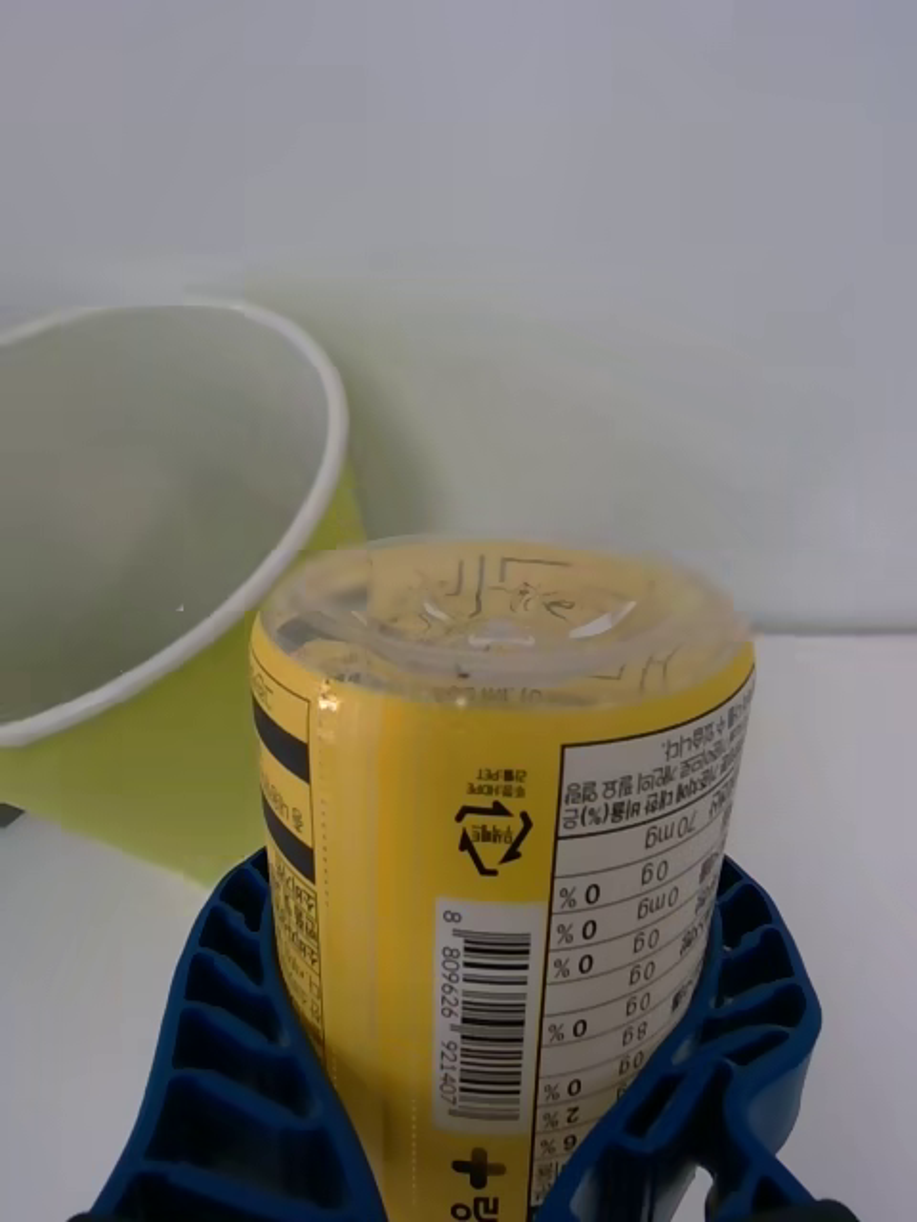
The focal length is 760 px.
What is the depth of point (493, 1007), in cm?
8.4
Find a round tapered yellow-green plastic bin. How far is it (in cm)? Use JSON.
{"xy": [144, 499], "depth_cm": 37.6}
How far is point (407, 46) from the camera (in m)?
0.222
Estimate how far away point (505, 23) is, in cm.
21.5
